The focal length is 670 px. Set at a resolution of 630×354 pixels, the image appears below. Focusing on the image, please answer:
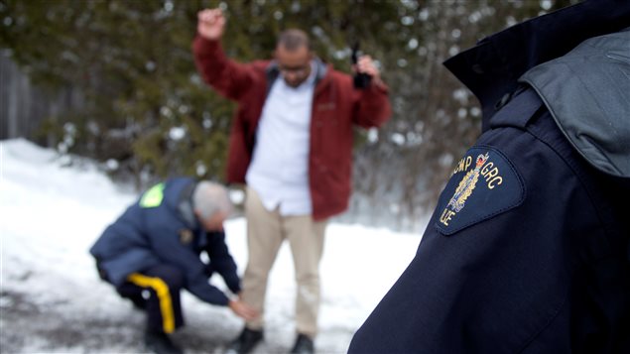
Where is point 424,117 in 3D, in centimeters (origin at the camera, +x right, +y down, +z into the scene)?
(124, -67, 757)

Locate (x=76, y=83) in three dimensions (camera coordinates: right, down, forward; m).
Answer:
(-3.03, -1.19, 8.50)

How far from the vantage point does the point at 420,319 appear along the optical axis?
107 centimetres

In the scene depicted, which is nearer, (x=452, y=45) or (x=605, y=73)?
(x=605, y=73)

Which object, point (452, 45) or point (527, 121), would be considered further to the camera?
point (452, 45)

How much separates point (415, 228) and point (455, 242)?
692cm

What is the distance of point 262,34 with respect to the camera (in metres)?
7.08

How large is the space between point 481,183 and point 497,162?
4 centimetres

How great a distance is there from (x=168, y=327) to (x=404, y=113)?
15.1 feet

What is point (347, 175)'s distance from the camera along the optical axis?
391cm

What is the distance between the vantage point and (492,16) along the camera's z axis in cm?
686

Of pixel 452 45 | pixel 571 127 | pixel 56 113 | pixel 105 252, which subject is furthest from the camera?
pixel 56 113

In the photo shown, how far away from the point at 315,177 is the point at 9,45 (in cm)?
635

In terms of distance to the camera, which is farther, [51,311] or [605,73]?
[51,311]

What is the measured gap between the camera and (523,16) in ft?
22.2

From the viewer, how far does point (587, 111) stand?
39.8 inches

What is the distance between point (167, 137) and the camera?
25.6ft

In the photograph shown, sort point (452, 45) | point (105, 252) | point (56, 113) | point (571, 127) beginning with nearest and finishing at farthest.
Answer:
1. point (571, 127)
2. point (105, 252)
3. point (452, 45)
4. point (56, 113)

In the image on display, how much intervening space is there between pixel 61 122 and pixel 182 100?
2.22 m

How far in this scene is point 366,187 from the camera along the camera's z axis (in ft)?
27.0

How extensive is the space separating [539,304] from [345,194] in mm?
2903

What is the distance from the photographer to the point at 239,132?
3.96 metres

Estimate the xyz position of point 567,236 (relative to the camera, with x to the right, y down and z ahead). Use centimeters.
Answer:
(38, 9, 101)
